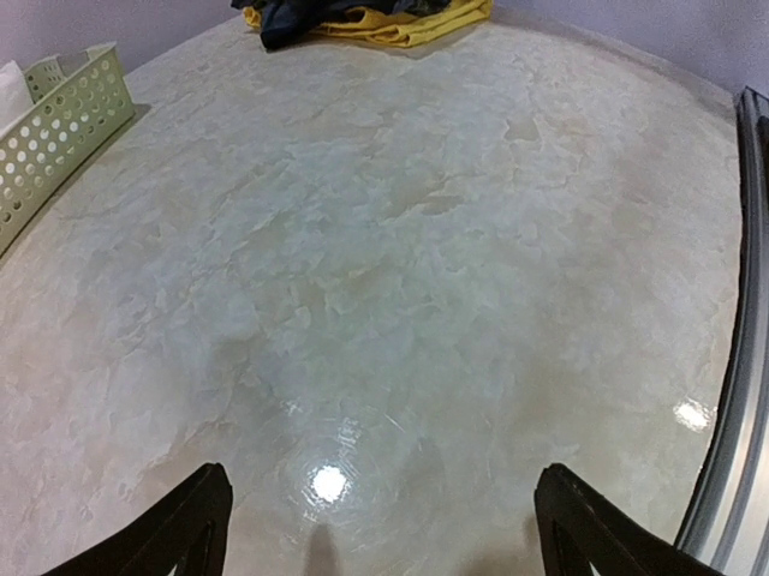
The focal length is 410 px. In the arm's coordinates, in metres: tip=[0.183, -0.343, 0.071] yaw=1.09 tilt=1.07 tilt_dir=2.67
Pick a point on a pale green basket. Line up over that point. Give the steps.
Pale green basket: pixel (81, 107)
Where the gripper would land: (388, 512)
Error right in the image ~ -0.284 m
Error up in the image ~ 0.291 m
Image right, in the arm's axes = (cos(yaw), sin(yaw)) = (cos(1.09), sin(1.09)) = (0.462, 0.887)
Image up, in the arm's axes = (-sin(yaw), cos(yaw)) = (-0.887, 0.462)
Move = error right * image right + error up * image up = -0.284 * (0.462, 0.887) + 0.291 * (-0.887, 0.462) = (-0.389, -0.117) m
New position = tip + move = (0.183, -0.343) + (-0.389, -0.117) = (-0.206, -0.460) m
Length of the move = sqrt((-0.389)**2 + (-0.117)**2) = 0.406 m
Lined up before moving (within 0.02 m)? 0.406 >= 0.02, so no
